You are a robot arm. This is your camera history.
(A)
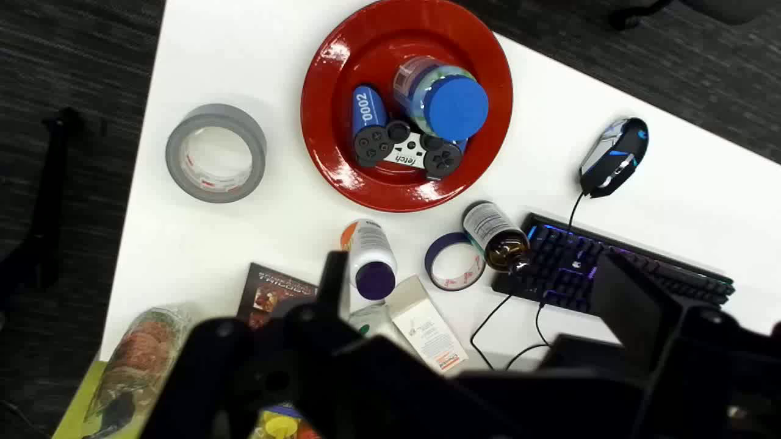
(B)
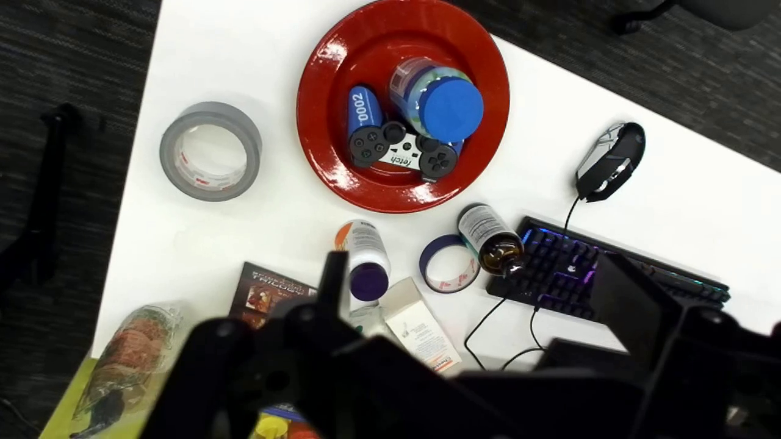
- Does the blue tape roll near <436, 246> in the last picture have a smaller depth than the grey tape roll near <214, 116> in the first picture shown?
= No
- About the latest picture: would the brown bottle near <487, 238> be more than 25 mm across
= Yes
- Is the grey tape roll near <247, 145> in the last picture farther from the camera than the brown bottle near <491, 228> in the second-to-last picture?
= No
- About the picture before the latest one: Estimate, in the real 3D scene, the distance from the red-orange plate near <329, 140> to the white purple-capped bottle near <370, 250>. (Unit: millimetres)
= 138
